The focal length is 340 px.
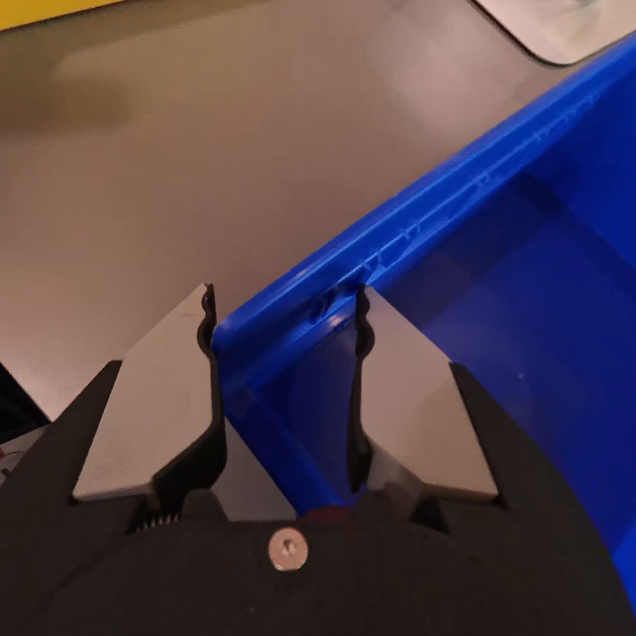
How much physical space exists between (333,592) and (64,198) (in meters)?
0.247

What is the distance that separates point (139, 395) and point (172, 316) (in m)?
0.035

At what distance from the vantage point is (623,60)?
6.86 inches

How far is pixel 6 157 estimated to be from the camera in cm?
19.6

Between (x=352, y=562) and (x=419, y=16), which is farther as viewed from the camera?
(x=419, y=16)

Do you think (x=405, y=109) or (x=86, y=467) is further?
(x=405, y=109)

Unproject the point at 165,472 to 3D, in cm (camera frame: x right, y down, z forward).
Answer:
(-2.9, 2.9, 6.1)

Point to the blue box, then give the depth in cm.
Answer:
[492,221], 25.1 cm

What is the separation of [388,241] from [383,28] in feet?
0.890

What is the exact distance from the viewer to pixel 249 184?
0.224 metres

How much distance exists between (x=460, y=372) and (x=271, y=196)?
0.584ft

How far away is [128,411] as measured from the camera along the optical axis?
7.2 centimetres

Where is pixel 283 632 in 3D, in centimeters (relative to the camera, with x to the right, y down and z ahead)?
(-0.5, 3.9, 4.2)

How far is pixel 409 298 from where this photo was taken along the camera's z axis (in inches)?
8.64

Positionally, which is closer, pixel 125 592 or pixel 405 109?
pixel 125 592

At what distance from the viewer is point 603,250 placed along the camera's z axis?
261 millimetres

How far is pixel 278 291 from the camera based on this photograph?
106 mm

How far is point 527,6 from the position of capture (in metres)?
0.335
